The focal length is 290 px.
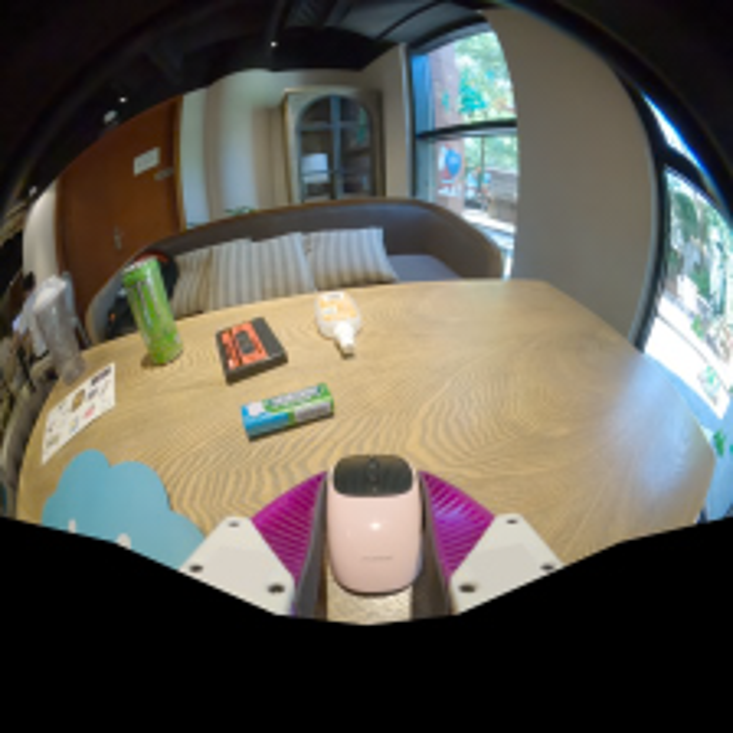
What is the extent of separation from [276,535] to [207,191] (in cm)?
292.3

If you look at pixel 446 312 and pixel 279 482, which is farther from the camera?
pixel 446 312

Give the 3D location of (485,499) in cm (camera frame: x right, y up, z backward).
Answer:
(8.8, -9.9, -18.3)

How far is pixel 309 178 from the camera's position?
1.925 metres

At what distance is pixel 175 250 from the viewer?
1146mm

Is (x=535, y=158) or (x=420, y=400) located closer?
(x=420, y=400)

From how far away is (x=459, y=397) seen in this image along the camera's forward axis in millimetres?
273

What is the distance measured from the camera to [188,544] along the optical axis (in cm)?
14.5

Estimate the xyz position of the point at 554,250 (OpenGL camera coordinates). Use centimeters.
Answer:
(75.2, 46.3, -89.3)

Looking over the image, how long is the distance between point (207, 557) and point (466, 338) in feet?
1.192

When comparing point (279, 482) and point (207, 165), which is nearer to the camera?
point (279, 482)

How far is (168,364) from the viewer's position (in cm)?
33.7

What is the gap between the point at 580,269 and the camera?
0.797 metres

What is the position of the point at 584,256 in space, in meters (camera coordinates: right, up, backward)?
(0.799, 0.401, -0.761)

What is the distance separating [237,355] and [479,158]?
1757 mm

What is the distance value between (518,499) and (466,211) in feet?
6.142

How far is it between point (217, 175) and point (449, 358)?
8.910 ft

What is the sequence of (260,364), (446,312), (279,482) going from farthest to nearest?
(446,312) → (260,364) → (279,482)

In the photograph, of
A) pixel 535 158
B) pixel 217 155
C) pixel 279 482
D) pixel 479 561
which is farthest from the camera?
pixel 217 155

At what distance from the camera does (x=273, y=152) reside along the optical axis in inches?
77.16

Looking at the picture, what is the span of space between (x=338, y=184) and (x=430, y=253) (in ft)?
4.396

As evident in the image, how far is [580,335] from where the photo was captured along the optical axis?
372mm

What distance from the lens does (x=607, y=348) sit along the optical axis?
0.342 meters
